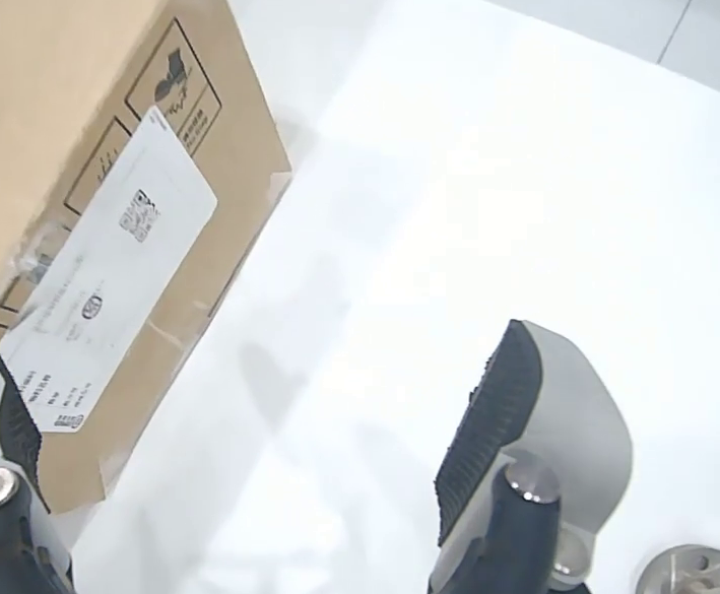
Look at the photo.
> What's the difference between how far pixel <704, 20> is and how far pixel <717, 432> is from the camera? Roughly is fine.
~721mm
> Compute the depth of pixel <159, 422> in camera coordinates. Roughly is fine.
~272mm
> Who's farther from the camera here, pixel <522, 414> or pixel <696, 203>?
pixel <696, 203>
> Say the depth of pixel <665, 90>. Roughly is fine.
~288mm
